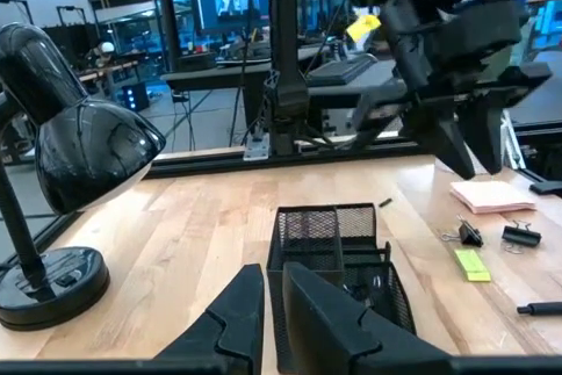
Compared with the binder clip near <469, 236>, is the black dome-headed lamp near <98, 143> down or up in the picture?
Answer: Up
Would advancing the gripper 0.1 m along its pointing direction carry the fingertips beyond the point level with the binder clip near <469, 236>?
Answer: No
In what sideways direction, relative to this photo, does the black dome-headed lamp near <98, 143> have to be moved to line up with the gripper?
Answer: Right
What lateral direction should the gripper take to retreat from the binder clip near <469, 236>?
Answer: Left
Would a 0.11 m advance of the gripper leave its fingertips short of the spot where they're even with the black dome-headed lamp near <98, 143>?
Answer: Yes
